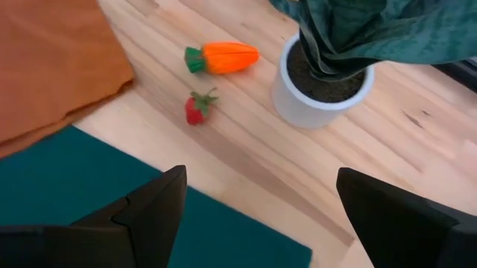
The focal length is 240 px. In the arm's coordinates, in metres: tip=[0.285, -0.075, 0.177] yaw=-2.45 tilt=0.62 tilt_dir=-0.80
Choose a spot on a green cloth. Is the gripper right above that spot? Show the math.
Green cloth: at (67, 179)
Spot straight below the gripper: (254, 190)
Error right in the image ≈ -0.224 m
Error up in the image ≈ 0.013 m
Image right, in the arm's axes = (cos(yaw), sin(yaw)) = (cos(-2.45), sin(-2.45)) = (-0.770, -0.638)
Image up, in the arm's axes = (-sin(yaw), cos(yaw)) = (0.638, -0.770)
Move = error right × image right + error up × image up = -0.224 × (-0.770, -0.638) + 0.013 × (0.638, -0.770) = (0.181, 0.133) m
New position = tip + move = (0.285, -0.075) + (0.181, 0.133) = (0.466, 0.058) m
Length of the move = √(0.181² + 0.133²) = 0.225 m
Lined up (within 0.02 m)? 0.225 ≥ 0.02, so no
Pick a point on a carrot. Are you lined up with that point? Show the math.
Carrot: at (223, 57)
Spot straight below the gripper: (254, 190)
Error right in the image ≈ -0.035 m
Error up in the image ≈ 0.156 m
Image right, in the arm's axes = (cos(yaw), sin(yaw)) = (cos(-2.45), sin(-2.45)) = (-0.770, -0.638)
Image up, in the arm's axes = (-sin(yaw), cos(yaw)) = (0.638, -0.770)
Move = error right × image right + error up × image up = -0.035 × (-0.770, -0.638) + 0.156 × (0.638, -0.770) = (0.126, -0.098) m
New position = tip + move = (0.285, -0.075) + (0.126, -0.098) = (0.411, -0.173) m
Length of the move = √(0.126² + (-0.098)²) = 0.160 m
Lined up (within 0.02 m)? 0.160 ≥ 0.02, so no
